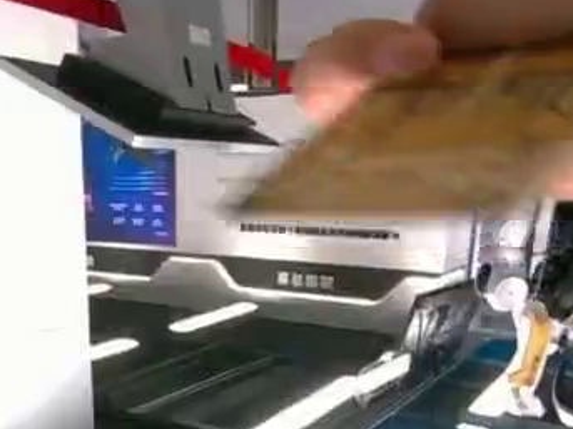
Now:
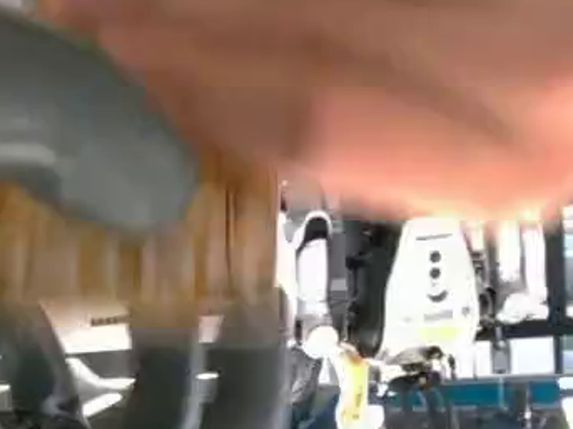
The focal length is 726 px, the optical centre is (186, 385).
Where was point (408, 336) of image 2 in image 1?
out of view
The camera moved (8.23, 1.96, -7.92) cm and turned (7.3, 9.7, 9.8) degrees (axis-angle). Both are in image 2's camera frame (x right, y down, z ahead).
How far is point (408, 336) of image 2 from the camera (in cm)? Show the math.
Match in image 1: out of view, so can't triangulate
Depth ~ 191.9 cm
